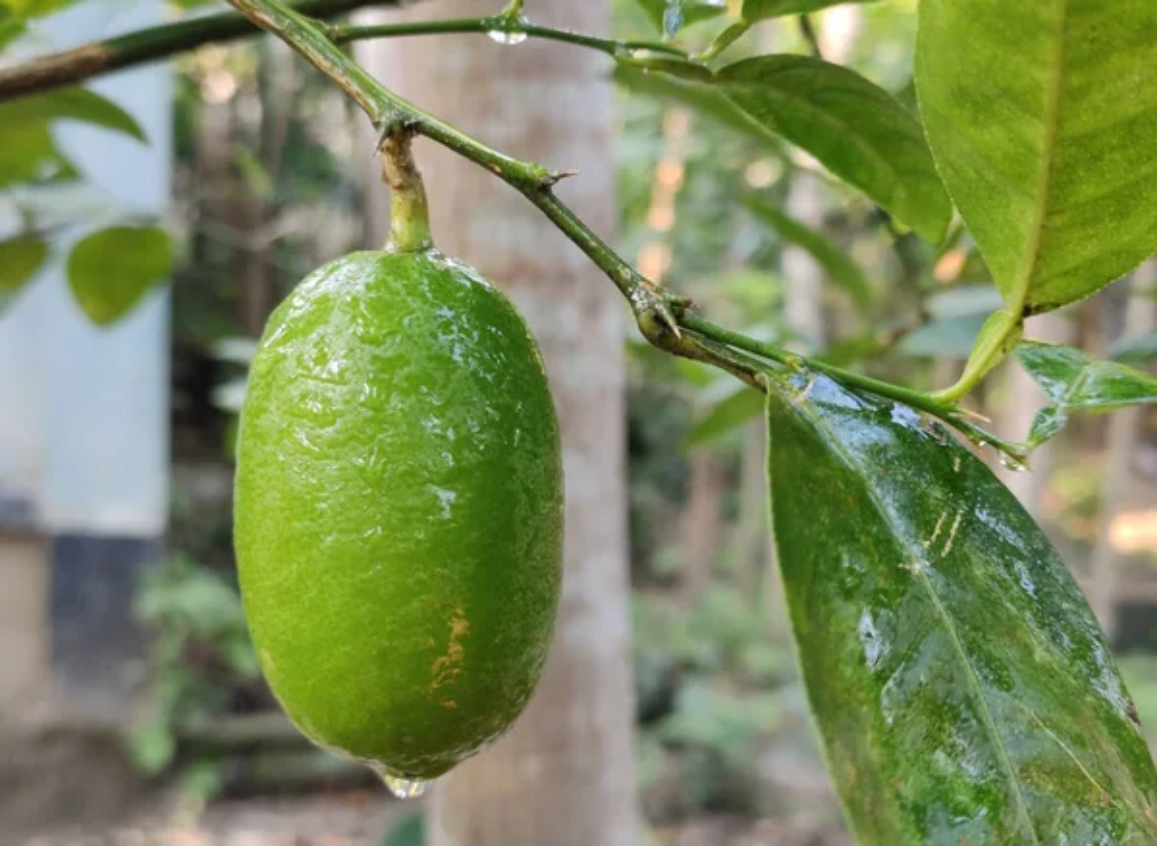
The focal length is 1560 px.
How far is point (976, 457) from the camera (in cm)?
21.2
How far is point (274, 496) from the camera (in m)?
0.222
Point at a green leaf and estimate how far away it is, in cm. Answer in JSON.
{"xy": [845, 132], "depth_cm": 26.3}
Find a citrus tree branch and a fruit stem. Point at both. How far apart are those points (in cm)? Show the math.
Citrus tree branch: pixel (500, 29), depth: about 24.1 cm
Fruit stem: pixel (405, 195), depth: about 23.3 cm
Offset across the image: about 3.0 cm
Depth offset = 24.1 - 23.3 = 0.8 cm
Total distance = sqrt(offset across the image^2 + depth offset^2) = sqrt(3.0^2 + 0.8^2) = 3.1 cm
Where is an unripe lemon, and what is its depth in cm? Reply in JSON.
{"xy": [398, 509], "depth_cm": 21.5}
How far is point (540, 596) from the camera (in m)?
0.224
